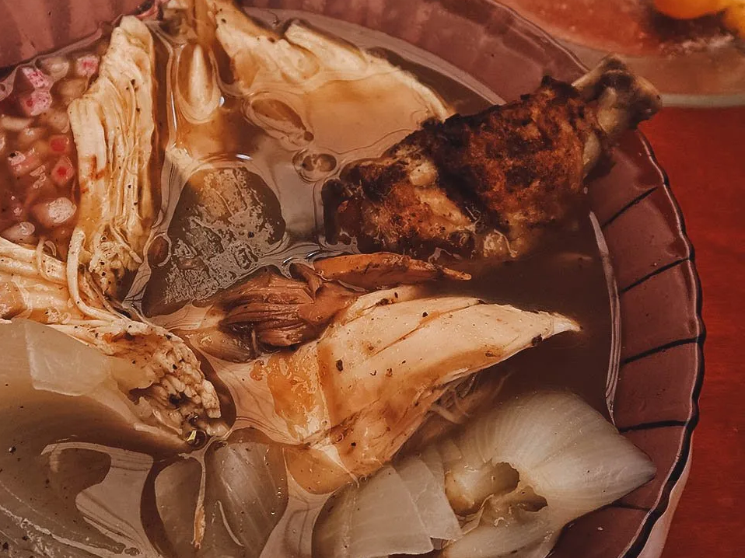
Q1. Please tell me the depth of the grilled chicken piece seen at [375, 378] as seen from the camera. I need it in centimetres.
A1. approximately 27.8 cm

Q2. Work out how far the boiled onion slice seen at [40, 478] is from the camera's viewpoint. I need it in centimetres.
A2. approximately 26.6 cm

